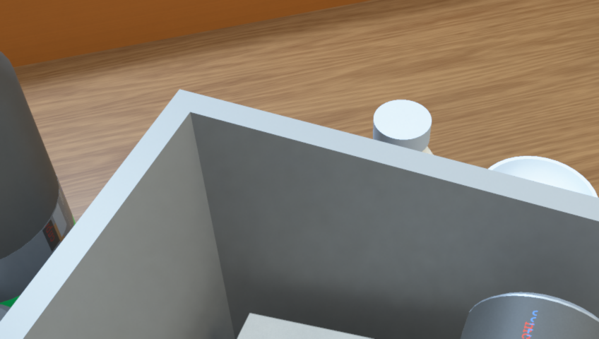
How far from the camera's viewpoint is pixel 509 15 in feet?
2.531

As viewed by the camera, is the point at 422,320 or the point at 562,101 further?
the point at 562,101

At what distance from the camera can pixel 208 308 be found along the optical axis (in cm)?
45.9

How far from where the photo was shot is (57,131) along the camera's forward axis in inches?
27.01

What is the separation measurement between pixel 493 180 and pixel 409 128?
8.0 centimetres

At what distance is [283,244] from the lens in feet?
1.372

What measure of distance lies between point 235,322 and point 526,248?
22.2 centimetres

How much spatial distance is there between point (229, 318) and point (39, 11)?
37.4cm

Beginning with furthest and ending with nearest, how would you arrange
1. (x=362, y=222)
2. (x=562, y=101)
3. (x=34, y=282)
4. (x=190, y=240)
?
1. (x=562, y=101)
2. (x=190, y=240)
3. (x=362, y=222)
4. (x=34, y=282)

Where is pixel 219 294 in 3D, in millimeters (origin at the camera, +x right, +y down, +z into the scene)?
(-48, 75, 471)

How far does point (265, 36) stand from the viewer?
2.511 ft

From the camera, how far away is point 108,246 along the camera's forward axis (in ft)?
1.087

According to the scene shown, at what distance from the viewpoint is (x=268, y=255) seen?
1.415 feet

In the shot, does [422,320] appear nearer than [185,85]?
Yes

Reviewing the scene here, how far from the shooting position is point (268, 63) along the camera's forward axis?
29.00 inches

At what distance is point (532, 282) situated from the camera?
0.358 metres

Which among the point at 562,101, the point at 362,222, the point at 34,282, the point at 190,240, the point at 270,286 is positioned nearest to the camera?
the point at 34,282

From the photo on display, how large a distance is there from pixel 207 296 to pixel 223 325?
0.046 m

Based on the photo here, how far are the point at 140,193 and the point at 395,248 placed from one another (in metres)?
0.125

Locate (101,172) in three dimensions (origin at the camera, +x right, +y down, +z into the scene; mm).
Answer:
(-164, 3, 650)

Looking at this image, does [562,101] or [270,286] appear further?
[562,101]

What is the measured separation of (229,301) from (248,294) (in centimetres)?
2.0

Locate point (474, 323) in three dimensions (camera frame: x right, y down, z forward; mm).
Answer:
(72, 64, 325)
